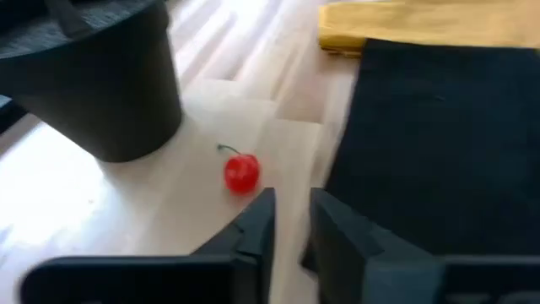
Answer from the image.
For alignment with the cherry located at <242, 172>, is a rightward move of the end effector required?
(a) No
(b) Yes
a
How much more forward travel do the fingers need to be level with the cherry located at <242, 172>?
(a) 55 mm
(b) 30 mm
a
